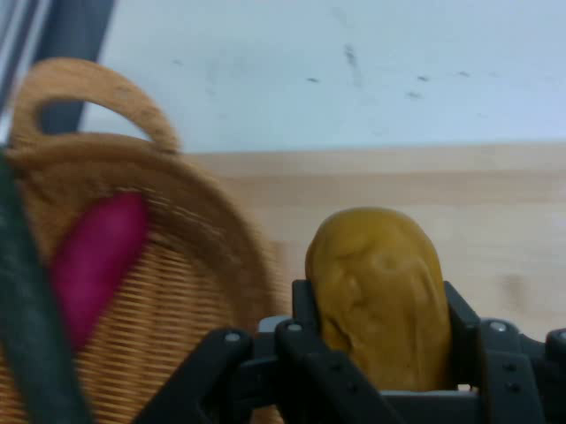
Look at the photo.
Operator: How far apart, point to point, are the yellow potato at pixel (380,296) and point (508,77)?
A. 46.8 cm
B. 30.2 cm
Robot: B
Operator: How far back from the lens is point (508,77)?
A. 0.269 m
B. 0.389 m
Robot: B
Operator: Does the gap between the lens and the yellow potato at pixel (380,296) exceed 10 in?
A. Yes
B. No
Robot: B
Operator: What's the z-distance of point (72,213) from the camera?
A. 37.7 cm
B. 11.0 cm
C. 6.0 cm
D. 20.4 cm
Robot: A
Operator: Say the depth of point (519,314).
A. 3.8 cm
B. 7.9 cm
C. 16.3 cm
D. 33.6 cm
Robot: D
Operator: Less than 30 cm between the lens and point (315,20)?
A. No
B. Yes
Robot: A
